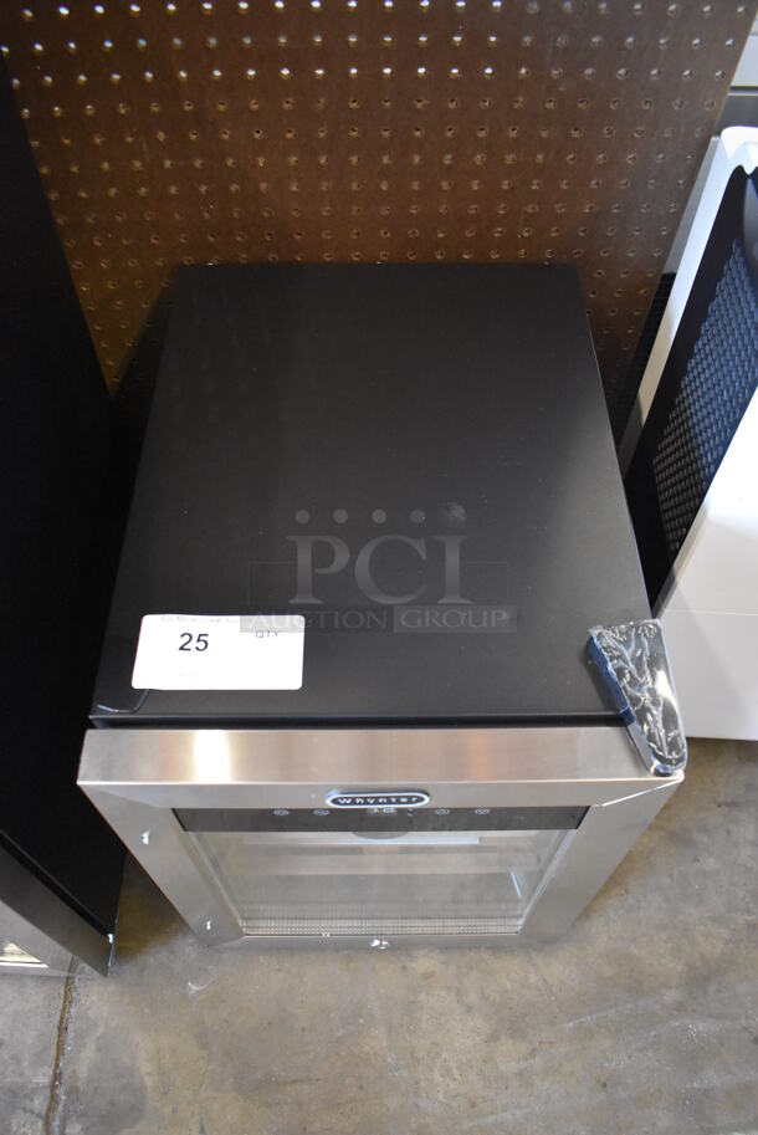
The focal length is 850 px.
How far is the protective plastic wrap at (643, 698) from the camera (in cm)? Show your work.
Edges: (620, 623), (654, 776)
Physical size ≈ 8.9 cm
Size in the image = √((654 − 620)² + (776 − 623)²) = 157 px
Depth = focal length × physical size ÷ size in the image = 850 × 8.9 ÷ 157 = 48.2 cm
